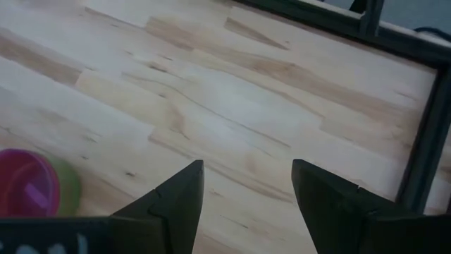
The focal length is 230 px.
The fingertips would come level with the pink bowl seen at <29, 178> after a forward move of 16 cm.
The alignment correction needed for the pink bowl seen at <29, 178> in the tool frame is 27 cm to the left and 11 cm down.
